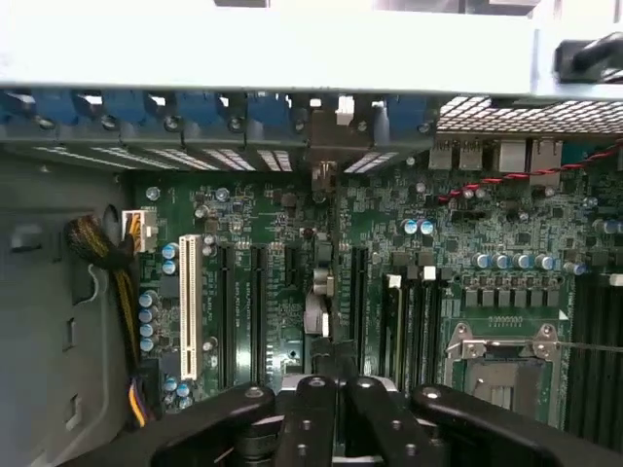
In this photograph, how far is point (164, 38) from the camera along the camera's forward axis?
80mm

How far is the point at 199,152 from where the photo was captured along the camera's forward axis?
0.144m

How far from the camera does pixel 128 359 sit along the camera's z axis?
9.13 inches

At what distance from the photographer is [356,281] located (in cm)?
23.5

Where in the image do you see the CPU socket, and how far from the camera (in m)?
(501, 356), 0.241 m

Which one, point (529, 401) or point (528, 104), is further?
point (529, 401)

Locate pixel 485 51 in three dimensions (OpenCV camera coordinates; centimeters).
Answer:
(3.8, -4.1, 8.3)

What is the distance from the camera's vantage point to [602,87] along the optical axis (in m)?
0.086

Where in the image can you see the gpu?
(321, 292)

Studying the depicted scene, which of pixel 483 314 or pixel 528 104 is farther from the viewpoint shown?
pixel 483 314

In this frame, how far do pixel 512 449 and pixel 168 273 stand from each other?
0.194m

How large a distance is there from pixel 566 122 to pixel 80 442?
0.275 metres

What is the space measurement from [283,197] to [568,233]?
0.180 metres

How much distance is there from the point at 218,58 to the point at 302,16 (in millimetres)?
20

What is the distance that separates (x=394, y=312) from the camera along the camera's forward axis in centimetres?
23.2

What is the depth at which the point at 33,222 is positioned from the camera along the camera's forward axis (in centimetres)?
15.1

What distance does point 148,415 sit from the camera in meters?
0.203

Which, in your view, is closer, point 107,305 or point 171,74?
point 171,74

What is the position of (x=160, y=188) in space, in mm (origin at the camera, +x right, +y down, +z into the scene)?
(-90, -30, 229)
